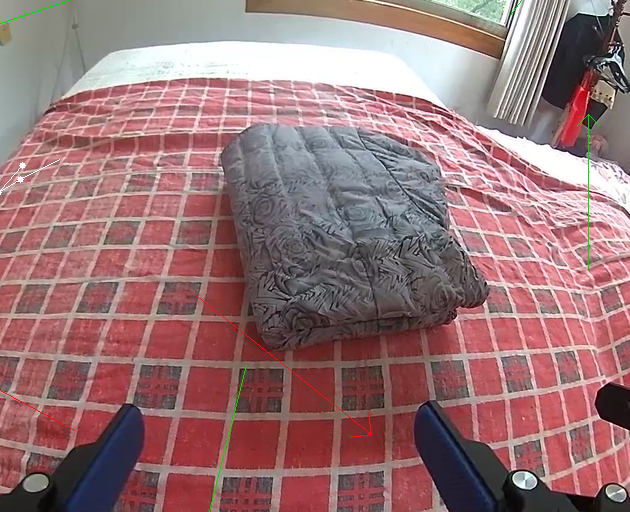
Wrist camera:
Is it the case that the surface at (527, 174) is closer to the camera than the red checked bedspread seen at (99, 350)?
No
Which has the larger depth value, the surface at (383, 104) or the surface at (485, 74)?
I think the surface at (485, 74).
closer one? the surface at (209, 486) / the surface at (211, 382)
The nearer one is the surface at (209, 486).
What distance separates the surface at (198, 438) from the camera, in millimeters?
Somewhere near 270mm.
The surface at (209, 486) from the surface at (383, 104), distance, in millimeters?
Roughly 775mm.
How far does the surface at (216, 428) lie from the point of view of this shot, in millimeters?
279mm or so.
